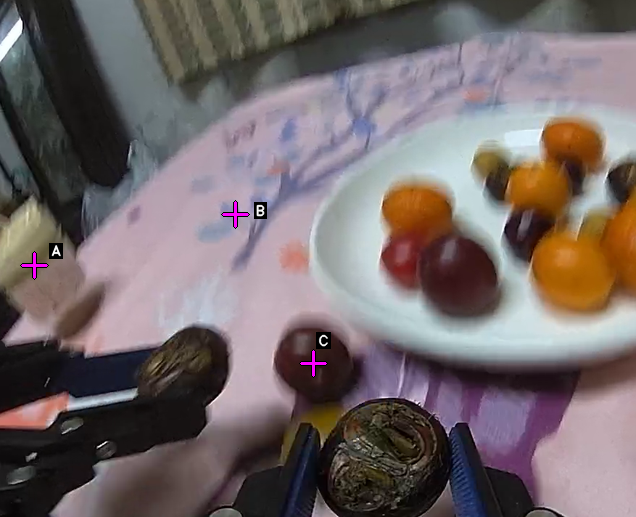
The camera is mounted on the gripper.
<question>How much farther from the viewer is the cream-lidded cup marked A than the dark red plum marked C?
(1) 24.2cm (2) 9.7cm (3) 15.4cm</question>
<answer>3</answer>
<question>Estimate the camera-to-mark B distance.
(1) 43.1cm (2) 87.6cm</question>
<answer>1</answer>
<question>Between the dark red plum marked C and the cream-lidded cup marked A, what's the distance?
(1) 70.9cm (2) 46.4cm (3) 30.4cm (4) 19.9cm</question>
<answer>3</answer>
